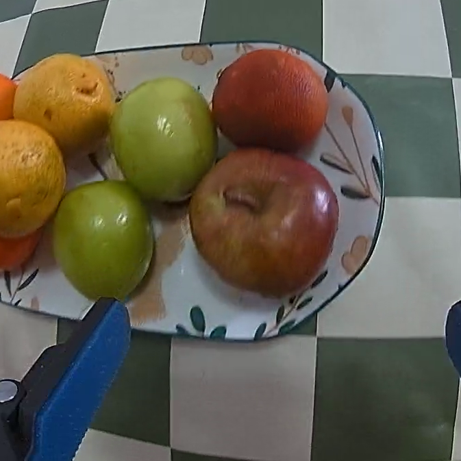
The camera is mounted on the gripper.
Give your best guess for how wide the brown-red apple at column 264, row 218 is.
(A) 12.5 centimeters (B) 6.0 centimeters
B
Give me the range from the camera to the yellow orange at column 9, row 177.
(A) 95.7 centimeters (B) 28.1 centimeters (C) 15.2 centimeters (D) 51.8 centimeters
C
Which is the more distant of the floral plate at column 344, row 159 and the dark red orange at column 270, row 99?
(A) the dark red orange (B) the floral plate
B
